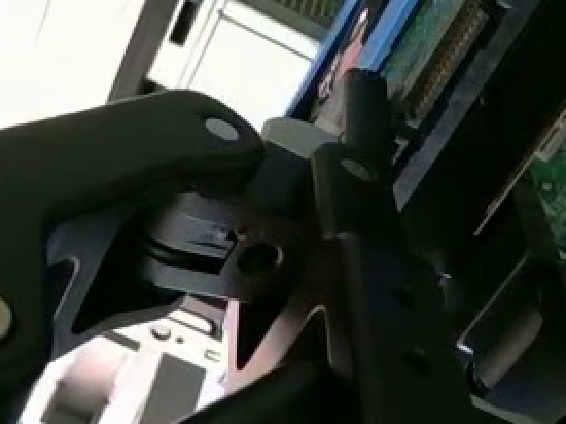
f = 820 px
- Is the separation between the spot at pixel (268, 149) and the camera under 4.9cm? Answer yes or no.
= no
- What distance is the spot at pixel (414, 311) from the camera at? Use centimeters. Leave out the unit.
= 8.8
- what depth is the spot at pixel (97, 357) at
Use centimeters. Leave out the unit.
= 59.1
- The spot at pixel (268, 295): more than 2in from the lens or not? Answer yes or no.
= yes
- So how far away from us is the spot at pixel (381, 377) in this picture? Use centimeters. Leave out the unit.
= 7.7
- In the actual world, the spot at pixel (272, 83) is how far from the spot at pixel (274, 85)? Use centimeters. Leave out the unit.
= 0.1
